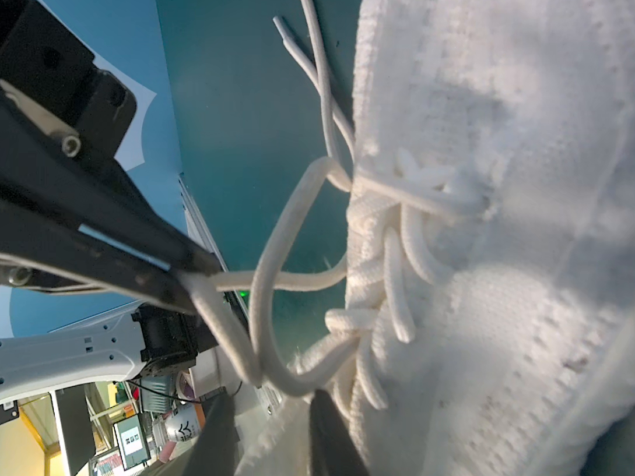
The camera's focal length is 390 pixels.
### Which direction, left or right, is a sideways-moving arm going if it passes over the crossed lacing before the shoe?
right

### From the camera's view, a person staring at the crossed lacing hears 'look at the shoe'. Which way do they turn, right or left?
right

